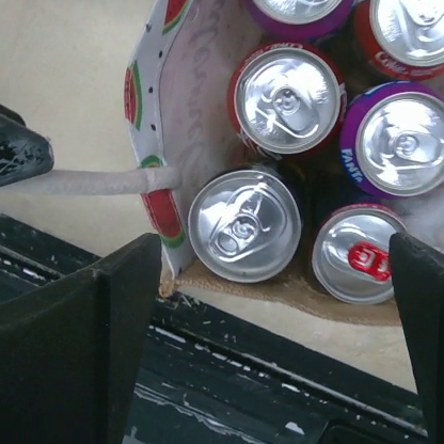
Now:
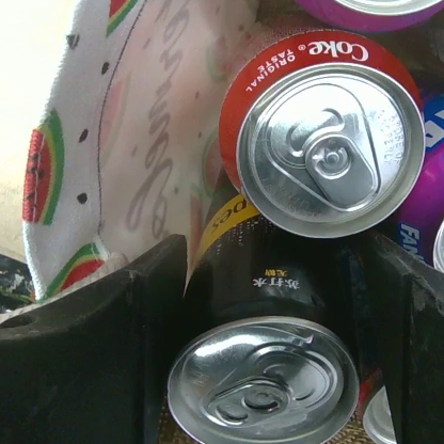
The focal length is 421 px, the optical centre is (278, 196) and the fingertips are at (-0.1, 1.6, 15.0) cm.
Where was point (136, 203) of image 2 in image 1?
[182, 157]
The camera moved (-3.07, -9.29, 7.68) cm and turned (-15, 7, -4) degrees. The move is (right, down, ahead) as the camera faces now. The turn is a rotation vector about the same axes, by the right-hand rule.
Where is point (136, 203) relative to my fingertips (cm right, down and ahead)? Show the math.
In image 1: (182, 157)
Lens distortion: small
With the camera's turn undone = (182, 157) rotated by (15, -7, 4) degrees = (125, 27)
Disparity in y = 27 - 203 = -176 px
Pixels from centre = 27 - 196 = -169 px
Depth = (focal length · move down - pixels from centre · move ahead) / disparity = (421 · (-9.29) - (-169) · 7.68) / (-176) = (-3911.09 - (-1297.92)) / (-176) = -2613.17 / (-176) = 14.8 cm
Right of the camera = (x - centre x) · depth / focal length = (136 - 278) · 14.8 / 421 = -5.0 cm
Down from the camera = (y - centre y) · depth / focal length = (203 - 196) · 14.8 / 421 = 0.2 cm
Offset = (right, down, depth) - fingertips = (-5.0, 0.2, 14.8) - (-0.1, 1.6, 15.0) = (-4.9, -1.4, -0.2) cm
Between the fingers? maybe
